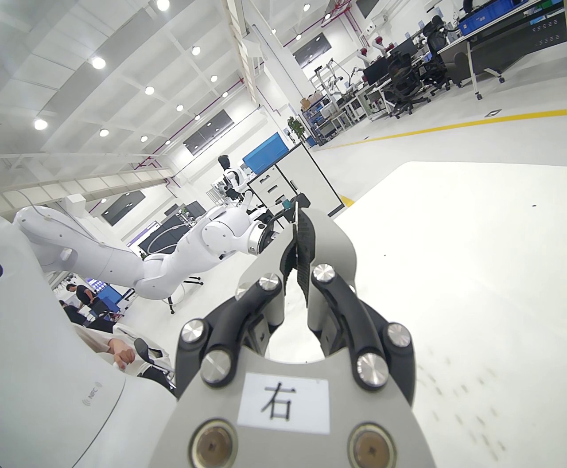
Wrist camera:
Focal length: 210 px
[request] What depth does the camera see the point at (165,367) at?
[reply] I'd estimate 136 centimeters.
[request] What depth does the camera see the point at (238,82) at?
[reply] I'd estimate 605 centimeters.
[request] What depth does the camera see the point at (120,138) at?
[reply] I'd estimate 467 centimeters.
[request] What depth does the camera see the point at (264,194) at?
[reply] I'd estimate 212 centimeters.
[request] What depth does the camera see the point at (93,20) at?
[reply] I'd estimate 221 centimeters.
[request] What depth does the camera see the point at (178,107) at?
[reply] I'd estimate 531 centimeters.
